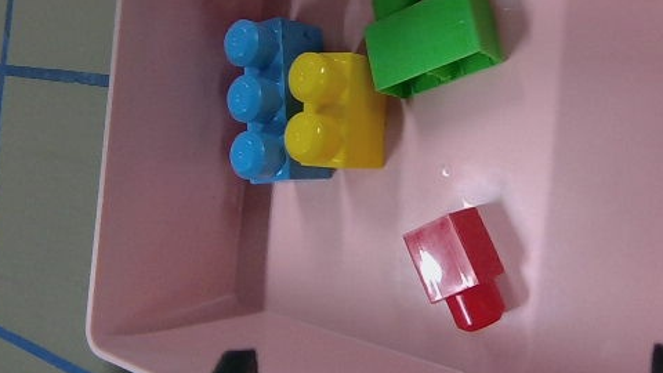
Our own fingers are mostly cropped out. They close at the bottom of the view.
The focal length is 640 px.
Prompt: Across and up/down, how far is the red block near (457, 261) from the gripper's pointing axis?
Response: To line the gripper up with the red block near (457, 261) in its own frame, it should move 1.5 centimetres to the right and 2.5 centimetres down.

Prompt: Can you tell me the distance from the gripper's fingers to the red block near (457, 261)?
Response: 15.8 centimetres away.

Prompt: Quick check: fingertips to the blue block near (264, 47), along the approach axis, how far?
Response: 20.7 centimetres more.

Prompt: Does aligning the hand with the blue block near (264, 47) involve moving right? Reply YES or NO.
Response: NO

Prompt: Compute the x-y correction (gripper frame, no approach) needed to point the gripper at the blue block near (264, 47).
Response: It's 9.0 centimetres to the left and 8.1 centimetres up.

